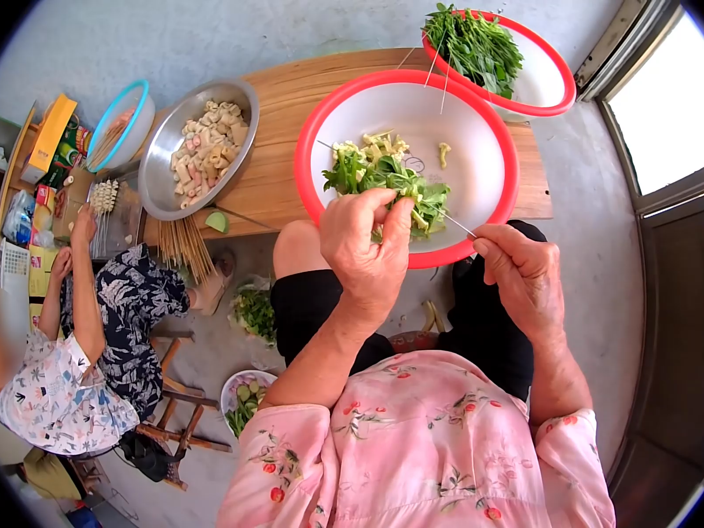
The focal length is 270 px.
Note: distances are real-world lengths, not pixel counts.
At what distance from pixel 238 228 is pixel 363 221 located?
1.447 feet

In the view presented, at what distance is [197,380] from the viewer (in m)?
0.88

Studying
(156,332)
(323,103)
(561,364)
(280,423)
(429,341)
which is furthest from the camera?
(156,332)

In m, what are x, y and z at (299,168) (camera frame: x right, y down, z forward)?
(-0.087, -0.157, 0.422)

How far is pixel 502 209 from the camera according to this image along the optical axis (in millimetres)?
367

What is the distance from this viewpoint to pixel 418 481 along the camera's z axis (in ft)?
0.57

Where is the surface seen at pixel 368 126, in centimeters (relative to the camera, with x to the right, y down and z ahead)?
(3.3, -27.9, 49.9)

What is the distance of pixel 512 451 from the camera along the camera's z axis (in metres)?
0.18

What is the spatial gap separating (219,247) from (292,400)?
2.386 feet

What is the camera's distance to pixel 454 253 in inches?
14.64

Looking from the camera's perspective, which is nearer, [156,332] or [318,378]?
[318,378]

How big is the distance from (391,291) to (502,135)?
1.183 feet

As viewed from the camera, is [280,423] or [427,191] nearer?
[280,423]

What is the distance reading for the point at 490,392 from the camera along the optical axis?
273 millimetres

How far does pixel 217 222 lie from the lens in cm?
55.3

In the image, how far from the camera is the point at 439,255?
0.37 meters

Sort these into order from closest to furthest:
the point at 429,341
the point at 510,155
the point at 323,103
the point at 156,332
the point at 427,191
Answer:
the point at 427,191, the point at 510,155, the point at 323,103, the point at 429,341, the point at 156,332

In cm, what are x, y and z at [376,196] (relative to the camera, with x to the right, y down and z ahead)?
(2.0, -5.4, 21.2)

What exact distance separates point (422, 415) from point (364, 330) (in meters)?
0.12

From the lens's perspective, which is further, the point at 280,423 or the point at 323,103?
the point at 323,103

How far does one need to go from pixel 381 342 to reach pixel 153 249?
0.64m

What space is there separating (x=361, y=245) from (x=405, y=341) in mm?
344

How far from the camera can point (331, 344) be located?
0.902 feet
